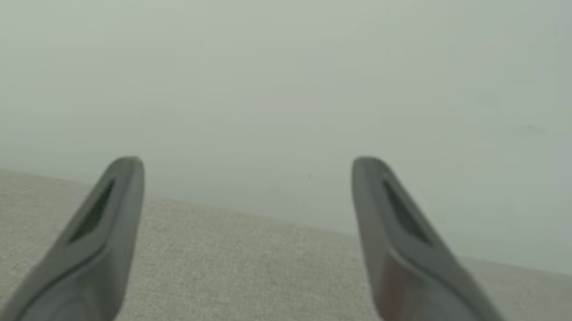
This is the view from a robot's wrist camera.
With pixel (434, 2) as zero, what's the depth of pixel (163, 130), in m? Number only.

0.096

In this picture, how far from the camera is pixel (268, 17), in m? Number only.

0.589

Please estimate how far pixel (136, 60) lies from pixel (194, 169). (Unit: m) Number only.

0.156

need distance pixel (434, 2) to pixel (268, 17)
(Unit: m) Number only.

0.179

What distance is there between pixel (163, 130) and pixel (57, 48), in m? Number only.

0.171

what is distance of pixel (194, 169) to the camera
(Unit: m) Number only.

0.671

